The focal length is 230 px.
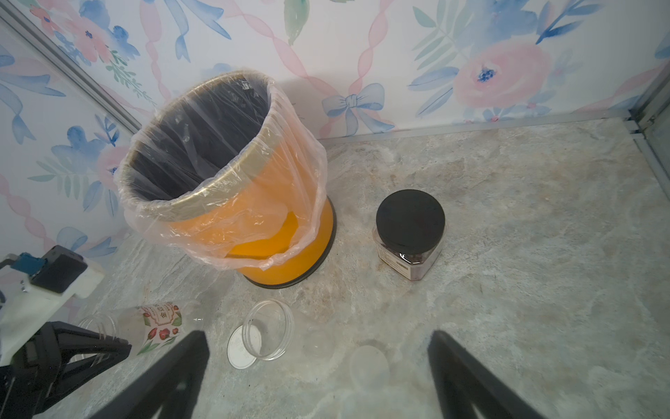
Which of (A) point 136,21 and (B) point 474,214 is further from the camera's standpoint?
(A) point 136,21

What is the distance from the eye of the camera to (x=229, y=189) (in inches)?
10.08

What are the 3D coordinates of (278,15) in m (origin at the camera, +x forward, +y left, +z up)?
(0.404, 0.072, 0.311)

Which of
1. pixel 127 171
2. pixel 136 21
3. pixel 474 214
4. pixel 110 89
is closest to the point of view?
pixel 127 171

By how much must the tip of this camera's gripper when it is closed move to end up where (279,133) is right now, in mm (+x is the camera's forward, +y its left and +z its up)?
(187, 50, 136)

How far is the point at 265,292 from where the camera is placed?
0.469 meters

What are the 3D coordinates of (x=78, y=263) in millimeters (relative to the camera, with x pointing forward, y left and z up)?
(239, 247, -51)

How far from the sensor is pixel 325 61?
44.7 centimetres

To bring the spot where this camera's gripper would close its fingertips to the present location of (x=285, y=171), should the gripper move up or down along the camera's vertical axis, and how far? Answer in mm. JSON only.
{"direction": "up", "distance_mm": 95}

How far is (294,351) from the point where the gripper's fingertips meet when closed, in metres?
0.352

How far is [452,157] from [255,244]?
0.433m

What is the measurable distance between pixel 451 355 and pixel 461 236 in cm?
38.7

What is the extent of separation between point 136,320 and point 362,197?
0.424 m

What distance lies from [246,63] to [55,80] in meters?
0.535

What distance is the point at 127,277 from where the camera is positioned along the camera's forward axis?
1.991 feet

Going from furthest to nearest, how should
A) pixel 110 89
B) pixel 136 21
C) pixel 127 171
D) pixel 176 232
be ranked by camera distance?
pixel 110 89
pixel 136 21
pixel 127 171
pixel 176 232

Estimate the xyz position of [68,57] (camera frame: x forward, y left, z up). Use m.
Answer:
(0.595, 0.639, 0.362)

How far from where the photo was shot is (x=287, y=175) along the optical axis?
29.7 cm

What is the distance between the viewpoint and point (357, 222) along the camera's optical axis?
48.7 centimetres

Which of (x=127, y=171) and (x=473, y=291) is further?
(x=473, y=291)

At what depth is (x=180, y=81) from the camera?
56.9 centimetres

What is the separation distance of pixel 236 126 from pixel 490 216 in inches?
18.34

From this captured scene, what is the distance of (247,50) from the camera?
0.463 meters

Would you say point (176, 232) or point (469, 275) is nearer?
point (176, 232)

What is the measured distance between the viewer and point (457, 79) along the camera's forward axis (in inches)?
16.60

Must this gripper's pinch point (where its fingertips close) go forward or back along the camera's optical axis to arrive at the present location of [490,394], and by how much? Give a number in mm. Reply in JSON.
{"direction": "back", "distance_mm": 32}

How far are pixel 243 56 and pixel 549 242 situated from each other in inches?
24.58
